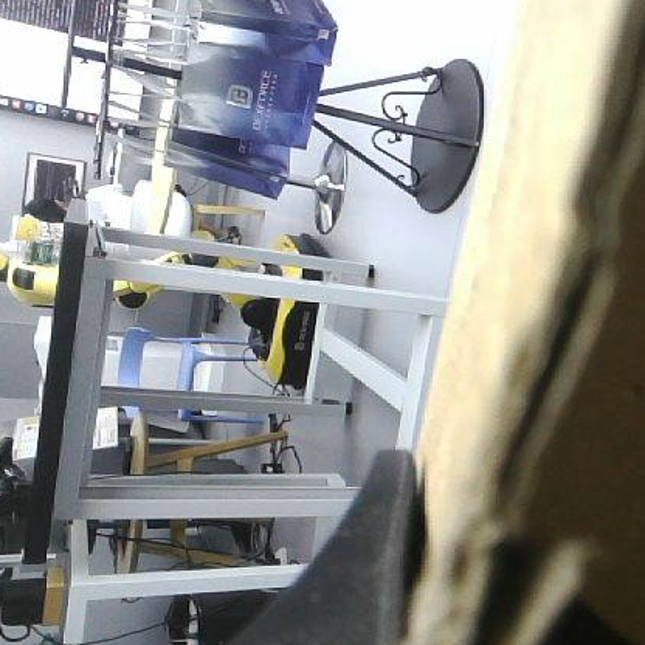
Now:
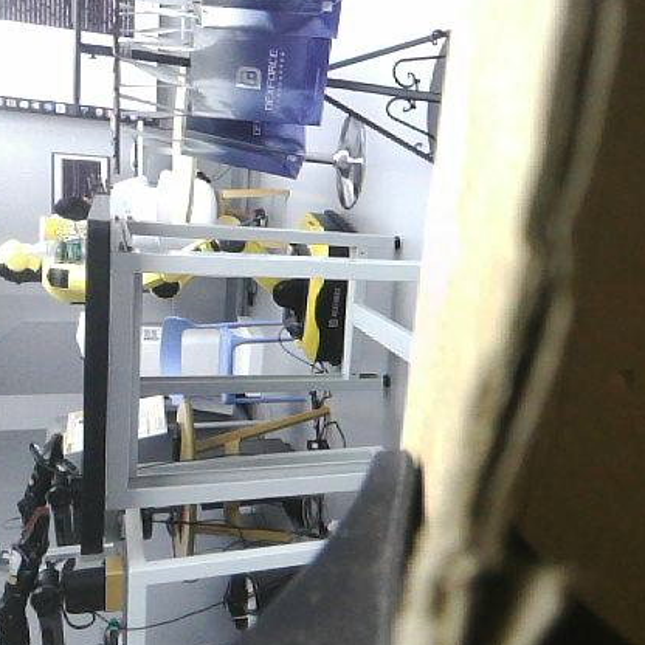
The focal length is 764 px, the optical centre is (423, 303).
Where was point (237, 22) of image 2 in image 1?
[233, 41]
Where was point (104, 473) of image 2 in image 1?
[55, 481]
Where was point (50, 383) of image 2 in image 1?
[2, 386]
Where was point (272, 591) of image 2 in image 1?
[214, 615]
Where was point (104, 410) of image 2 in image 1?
[62, 416]
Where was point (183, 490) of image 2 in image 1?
[134, 504]
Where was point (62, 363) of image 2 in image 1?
[15, 367]
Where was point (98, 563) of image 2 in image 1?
[39, 574]
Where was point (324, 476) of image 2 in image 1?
[278, 500]
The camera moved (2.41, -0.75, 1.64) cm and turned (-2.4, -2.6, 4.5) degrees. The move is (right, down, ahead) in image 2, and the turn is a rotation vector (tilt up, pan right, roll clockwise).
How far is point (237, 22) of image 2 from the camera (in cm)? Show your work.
In image 1: (233, 41)
Lens distortion: small
With the camera's turn undone = (233, 41) rotated by (2.4, 2.6, -4.5) degrees = (246, 22)
Shift in x = 246 - 237 = 9 px, too small to triangulate
Depth by eye ≈ 293.1 cm
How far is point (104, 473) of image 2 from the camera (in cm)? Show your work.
In image 1: (55, 481)
Lens distortion: small
With the camera's turn undone = (55, 481) rotated by (2.4, 2.6, -4.5) degrees = (113, 470)
Shift in x = 113 - 104 = 9 px, too small to triangulate
Depth by eye ≈ 257.9 cm
